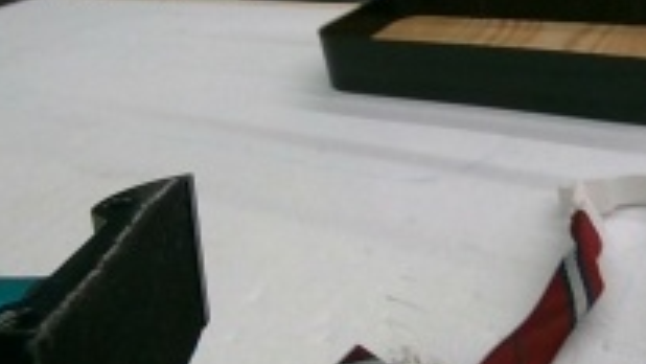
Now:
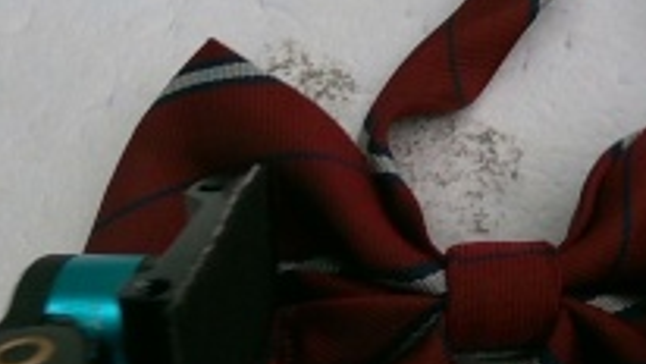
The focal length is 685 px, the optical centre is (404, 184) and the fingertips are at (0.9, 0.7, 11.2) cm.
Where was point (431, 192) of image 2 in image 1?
out of view
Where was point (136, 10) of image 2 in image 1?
[306, 329]
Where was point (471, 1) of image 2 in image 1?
[531, 318]
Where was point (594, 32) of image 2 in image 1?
[624, 339]
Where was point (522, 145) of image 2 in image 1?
out of view
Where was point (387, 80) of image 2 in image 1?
out of view
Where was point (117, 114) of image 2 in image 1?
out of view
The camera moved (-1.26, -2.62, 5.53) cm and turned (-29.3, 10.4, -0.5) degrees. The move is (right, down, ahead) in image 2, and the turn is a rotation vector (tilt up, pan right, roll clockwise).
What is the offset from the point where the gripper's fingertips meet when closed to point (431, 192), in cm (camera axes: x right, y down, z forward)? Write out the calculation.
In image 1: out of view, so can't triangulate
Depth by eye ≈ 11.8 cm
Right of the camera = (x - centre x) * depth / focal length = (431 - 404) * 11.8 / 685 = 0.5 cm
Down from the camera = (y - centre y) * depth / focal length = (192 - 184) * 11.8 / 685 = 0.1 cm
Offset = (right, down, depth) - fingertips = (0.5, 0.1, 11.8) - (0.9, 0.7, 11.2) = (-0.4, -0.6, 0.6) cm
Would closing now pinch that exact spot? maybe
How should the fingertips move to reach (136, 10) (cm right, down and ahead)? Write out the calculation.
In image 1: (306, 329)
Lens distortion: small
Without the rotation = (306, 329) rotated by (29.3, -10.4, 0.5) degrees = (167, -34)
Parallax in y = -34 - 10 = -44 px
Pixels from centre = -34 - 184 = -218 px
Depth = (focal length * move down - pixels from centre * move ahead) / parallax = (685 * (-2.62) - (-218) * 5.53) / (-44) = (-1794.7 - (-1205.54)) / (-44) = -589.16 / (-44) = 13.4 cm
Right of the camera = (x - centre x) * depth / focal length = (136 - 404) * 13.4 / 685 = -5.2 cm
Down from the camera = (y - centre y) * depth / focal length = (10 - 184) * 13.4 / 685 = -3.4 cm
Offset = (right, down, depth) - fingertips = (-5.2, -3.4, 13.4) - (0.9, 0.7, 11.2) = (-6.1, -4.1, 2.2) cm
Would closing now pinch that exact spot? no
